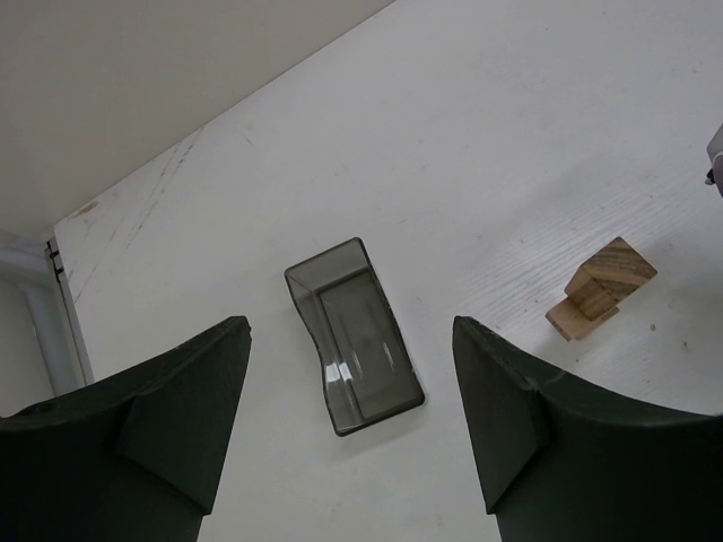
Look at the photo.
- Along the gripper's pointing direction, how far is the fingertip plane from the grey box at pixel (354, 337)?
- 15.2 centimeters
